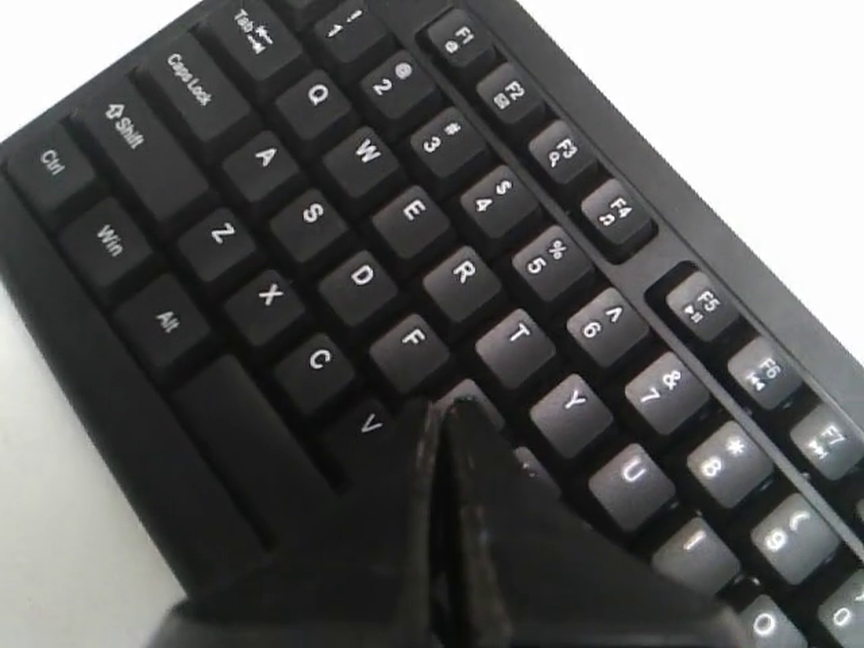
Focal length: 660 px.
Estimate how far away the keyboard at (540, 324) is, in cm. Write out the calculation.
Real size: about 18.4 cm
Edge pixels: (29, 324), (818, 324)
Size in pixels = 818 - 29 = 789 px
Depth = focal length * real size / size in pixels = 660 * 18.4 / 789 = 15.4 cm
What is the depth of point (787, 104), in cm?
18.7
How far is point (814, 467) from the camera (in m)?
0.14
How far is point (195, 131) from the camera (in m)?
0.16
